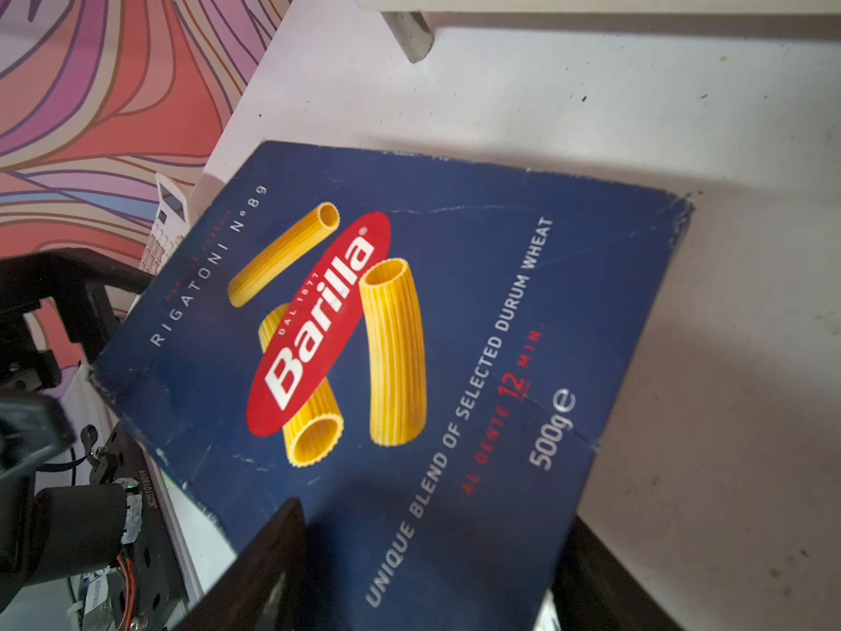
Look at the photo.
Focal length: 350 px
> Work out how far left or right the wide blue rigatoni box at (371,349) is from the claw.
left by 13 millimetres
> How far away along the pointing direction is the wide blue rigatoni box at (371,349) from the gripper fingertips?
36 millimetres
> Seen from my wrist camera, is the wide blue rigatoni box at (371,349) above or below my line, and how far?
up by 27 millimetres
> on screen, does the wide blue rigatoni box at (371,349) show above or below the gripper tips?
above
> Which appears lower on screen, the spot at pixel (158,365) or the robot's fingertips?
the robot's fingertips
